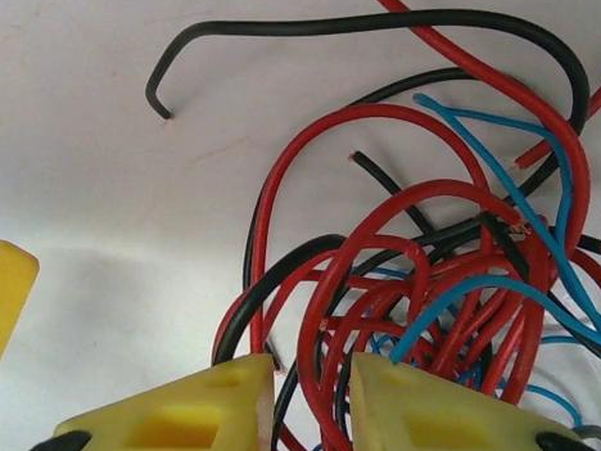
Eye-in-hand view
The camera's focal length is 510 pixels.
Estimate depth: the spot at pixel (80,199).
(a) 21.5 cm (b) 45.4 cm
a

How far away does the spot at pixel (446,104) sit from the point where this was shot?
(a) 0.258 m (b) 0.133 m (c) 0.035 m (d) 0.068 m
b

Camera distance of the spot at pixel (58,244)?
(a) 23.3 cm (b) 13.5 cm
a

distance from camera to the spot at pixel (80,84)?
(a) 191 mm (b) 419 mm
a

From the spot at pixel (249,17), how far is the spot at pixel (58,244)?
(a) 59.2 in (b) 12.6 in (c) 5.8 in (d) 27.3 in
c

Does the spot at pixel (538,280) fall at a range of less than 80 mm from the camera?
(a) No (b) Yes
a

